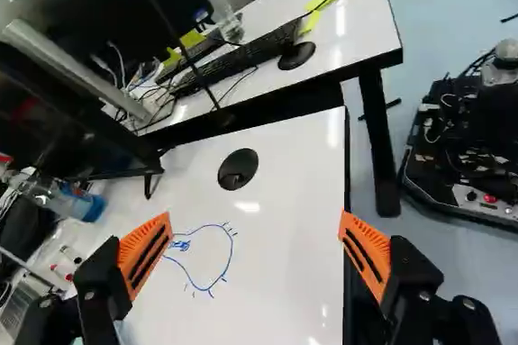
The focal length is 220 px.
Query: What gripper opening do I need for the round black disc? Measure in m.
Result: 0.089 m
Query: From this vantage point, how far off is the round black disc? Measure in m.
Result: 0.387 m
Query: Camera-to-blue line drawing range? Measure in m.
Result: 0.307 m
